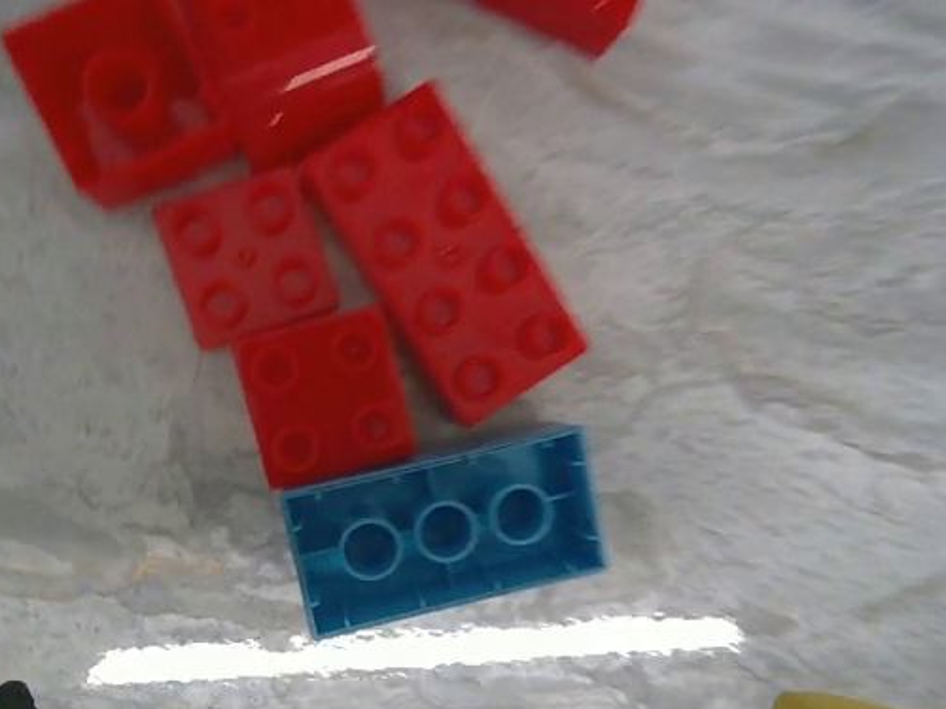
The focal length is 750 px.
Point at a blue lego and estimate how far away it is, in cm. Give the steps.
Location: (432, 534)
Edges: (295, 567), (591, 495)
Apparent span = sqrt((591 - 295)^2 + (567 - 495)^2) = 305 px
True span ≈ 6.3 cm
Distance from the camera = focal length * true span / apparent span = 750 * 6.3 / 305 = 15.5 cm
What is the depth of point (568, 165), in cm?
16.9
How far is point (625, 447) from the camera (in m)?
0.178
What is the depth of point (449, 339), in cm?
15.3
